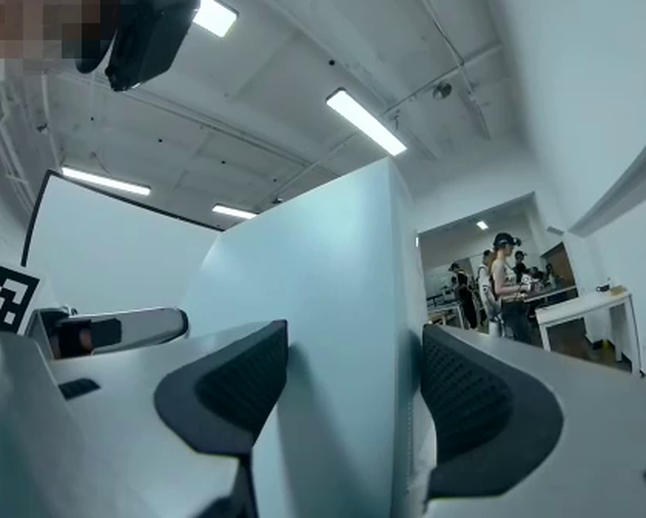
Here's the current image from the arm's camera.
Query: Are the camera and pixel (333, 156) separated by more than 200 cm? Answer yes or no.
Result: yes
